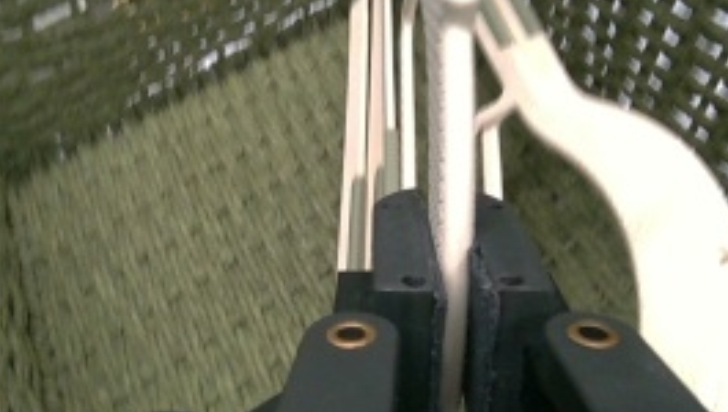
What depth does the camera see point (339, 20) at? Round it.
32 cm
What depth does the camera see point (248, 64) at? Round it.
31 cm
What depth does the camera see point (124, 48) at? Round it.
28 cm
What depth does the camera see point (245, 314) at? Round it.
24 cm
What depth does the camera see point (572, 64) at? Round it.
25 cm
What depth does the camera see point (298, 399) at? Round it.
6 cm
